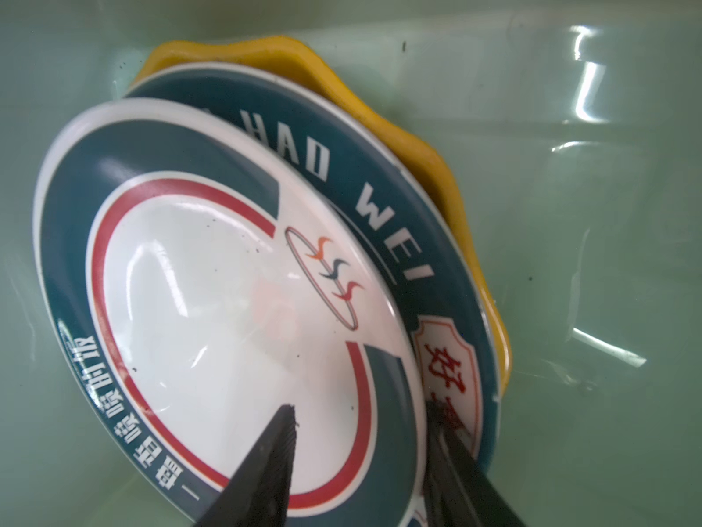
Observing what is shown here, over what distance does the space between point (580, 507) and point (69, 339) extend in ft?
0.750

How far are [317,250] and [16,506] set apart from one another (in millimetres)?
183

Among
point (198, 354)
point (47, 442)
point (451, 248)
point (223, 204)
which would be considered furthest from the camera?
point (47, 442)

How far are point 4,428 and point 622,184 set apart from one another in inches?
10.04

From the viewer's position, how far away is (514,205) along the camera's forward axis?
92mm

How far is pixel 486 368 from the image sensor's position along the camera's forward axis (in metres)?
0.072

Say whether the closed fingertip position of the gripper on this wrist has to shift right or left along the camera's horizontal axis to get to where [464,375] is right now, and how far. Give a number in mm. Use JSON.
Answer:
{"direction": "right", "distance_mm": 28}

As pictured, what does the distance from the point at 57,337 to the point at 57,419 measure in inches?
1.72

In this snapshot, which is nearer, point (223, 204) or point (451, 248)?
point (451, 248)

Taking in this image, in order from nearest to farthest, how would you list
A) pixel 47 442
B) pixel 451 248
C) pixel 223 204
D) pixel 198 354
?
pixel 451 248 < pixel 223 204 < pixel 198 354 < pixel 47 442

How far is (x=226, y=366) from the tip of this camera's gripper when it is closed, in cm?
5.8

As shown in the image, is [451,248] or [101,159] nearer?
[451,248]

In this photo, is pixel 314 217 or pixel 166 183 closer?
pixel 314 217

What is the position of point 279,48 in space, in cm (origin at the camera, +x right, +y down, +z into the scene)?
(-1.9, -5.4, 7.7)

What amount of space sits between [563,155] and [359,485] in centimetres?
11.4

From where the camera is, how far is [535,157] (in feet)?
0.278

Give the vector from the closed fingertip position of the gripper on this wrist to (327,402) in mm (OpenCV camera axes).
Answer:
(-8, -4, 3)

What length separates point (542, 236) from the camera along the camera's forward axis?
0.300 ft

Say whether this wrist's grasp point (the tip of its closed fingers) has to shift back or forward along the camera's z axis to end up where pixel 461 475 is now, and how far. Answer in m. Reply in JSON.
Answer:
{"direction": "back", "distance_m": 0.032}

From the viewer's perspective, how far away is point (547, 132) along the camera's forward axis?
0.081 m

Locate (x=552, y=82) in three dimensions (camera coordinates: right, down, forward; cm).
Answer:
(5.5, -4.6, 7.7)

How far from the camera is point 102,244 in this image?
12.0 centimetres

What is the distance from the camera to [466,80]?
0.085m

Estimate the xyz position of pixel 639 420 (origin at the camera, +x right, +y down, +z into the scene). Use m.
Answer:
(0.095, 0.048, 0.097)

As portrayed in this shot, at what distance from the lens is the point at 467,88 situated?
0.281 ft

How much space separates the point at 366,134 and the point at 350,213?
0.018 metres

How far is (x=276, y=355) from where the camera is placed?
0.108 m
